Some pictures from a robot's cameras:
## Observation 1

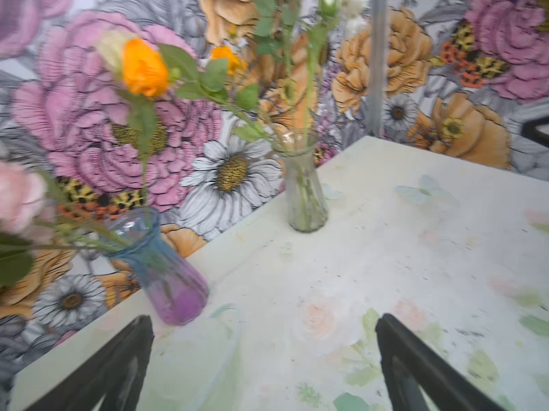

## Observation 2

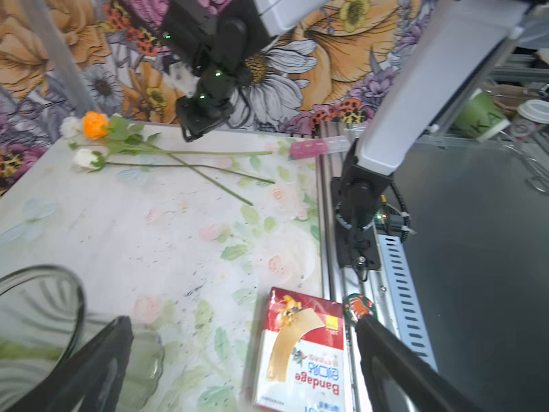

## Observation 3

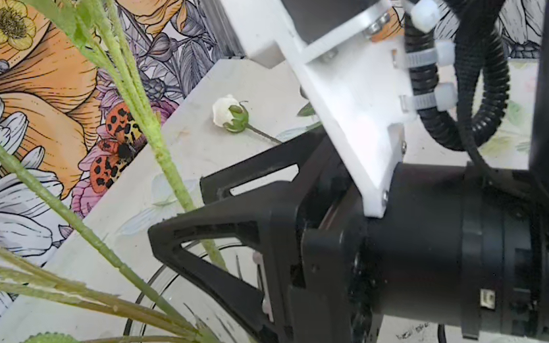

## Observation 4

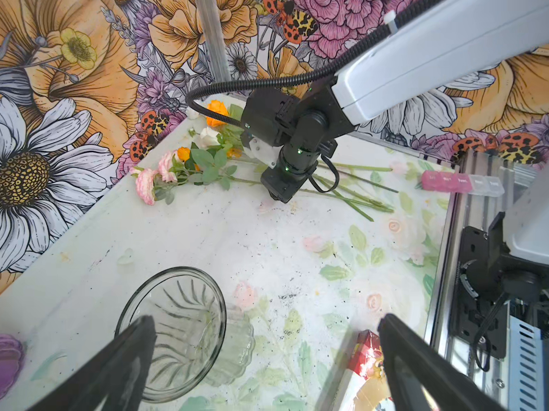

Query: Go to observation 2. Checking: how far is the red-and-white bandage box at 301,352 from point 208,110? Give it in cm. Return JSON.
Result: {"result_cm": 37.0}
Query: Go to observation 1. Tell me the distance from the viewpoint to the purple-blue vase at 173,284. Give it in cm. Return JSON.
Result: {"result_cm": 42.7}
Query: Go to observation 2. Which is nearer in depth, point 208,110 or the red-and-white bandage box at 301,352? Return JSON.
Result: {"result": "red-and-white bandage box at 301,352"}
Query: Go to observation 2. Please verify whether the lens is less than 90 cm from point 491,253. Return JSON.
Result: {"result": true}
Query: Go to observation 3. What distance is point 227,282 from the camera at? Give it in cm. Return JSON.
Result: {"result_cm": 19.6}
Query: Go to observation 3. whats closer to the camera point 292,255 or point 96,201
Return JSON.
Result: {"result": "point 292,255"}
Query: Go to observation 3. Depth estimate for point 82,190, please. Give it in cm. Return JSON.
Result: {"result_cm": 71.2}
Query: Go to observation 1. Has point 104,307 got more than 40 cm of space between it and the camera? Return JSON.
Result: {"result": true}
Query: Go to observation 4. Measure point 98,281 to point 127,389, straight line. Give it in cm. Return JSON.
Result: {"result_cm": 47.7}
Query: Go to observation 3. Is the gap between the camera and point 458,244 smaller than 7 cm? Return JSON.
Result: {"result": false}
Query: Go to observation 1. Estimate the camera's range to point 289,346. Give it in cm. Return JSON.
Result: {"result_cm": 39.8}
